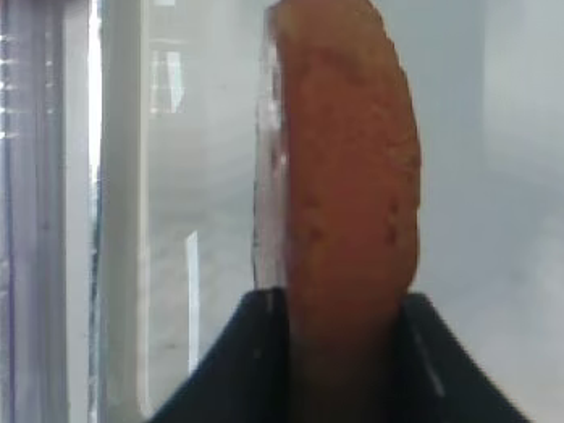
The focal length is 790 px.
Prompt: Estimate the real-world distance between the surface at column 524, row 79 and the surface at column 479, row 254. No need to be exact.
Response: around 6 centimetres

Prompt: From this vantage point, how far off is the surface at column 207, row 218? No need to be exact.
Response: around 25 centimetres

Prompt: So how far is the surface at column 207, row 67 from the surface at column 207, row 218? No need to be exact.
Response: around 5 centimetres

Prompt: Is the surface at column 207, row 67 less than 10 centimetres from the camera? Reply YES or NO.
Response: NO

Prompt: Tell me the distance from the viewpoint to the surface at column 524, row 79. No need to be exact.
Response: around 24 centimetres

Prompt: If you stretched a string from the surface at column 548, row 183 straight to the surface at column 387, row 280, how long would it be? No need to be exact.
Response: around 17 centimetres

